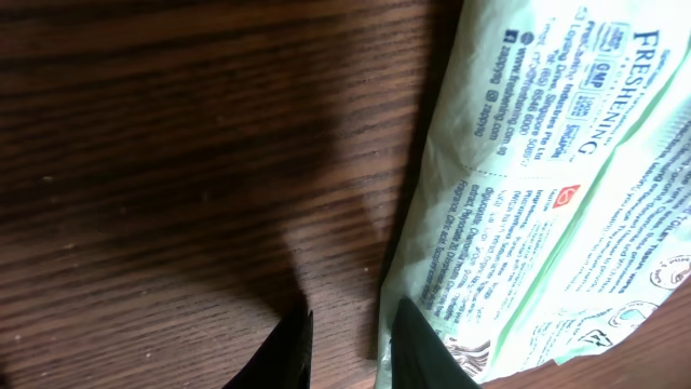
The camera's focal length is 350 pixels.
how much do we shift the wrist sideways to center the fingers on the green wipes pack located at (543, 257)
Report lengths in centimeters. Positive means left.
-5.3

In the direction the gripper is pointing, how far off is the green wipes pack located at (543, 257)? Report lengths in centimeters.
0.6

